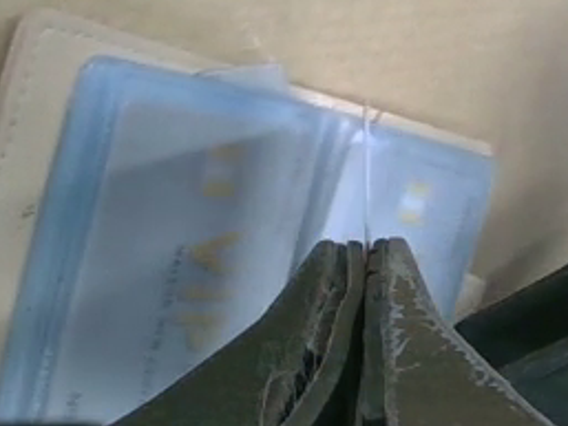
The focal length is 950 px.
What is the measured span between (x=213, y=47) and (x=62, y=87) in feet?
0.132

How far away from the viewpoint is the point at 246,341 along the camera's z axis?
0.331 feet

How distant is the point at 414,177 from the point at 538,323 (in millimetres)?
59

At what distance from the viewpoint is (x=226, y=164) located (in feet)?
0.667

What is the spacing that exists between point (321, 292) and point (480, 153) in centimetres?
16.5

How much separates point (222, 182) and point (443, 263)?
0.083 metres

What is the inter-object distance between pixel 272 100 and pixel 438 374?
0.416 ft

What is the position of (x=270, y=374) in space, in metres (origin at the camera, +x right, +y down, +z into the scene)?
(-0.001, 0.015, 0.091)

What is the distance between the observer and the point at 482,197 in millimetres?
268

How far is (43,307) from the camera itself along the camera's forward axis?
0.610ft

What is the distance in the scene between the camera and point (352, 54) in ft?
0.773

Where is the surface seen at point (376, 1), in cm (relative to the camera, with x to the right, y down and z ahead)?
(2.4, -5.4, 23.6)

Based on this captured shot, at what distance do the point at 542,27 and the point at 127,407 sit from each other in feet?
0.565

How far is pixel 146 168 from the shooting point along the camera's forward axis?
191 millimetres

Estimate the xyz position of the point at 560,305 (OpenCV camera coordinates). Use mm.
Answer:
(78, 26, 266)

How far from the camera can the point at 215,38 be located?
20.6cm

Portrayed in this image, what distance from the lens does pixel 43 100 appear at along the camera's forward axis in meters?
0.176

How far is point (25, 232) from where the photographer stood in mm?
182
